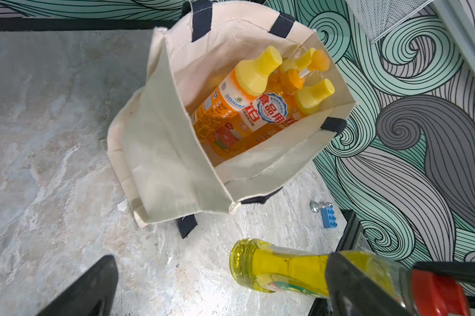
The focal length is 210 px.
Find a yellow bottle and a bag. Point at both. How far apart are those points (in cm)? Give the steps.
Yellow bottle: pixel (242, 85), depth ≈ 30.6 cm
Bag: pixel (171, 182), depth ≈ 23.3 cm
Difference in the image plane ≈ 14.6 cm
Depth difference = 30.6 - 23.3 = 7.3 cm
Distance = sqrt(difference in the image plane^2 + depth difference^2) = sqrt(14.6^2 + 7.3^2) = 16.3 cm
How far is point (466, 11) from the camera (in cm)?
40.8
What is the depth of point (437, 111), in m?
0.516
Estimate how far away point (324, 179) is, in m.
0.763
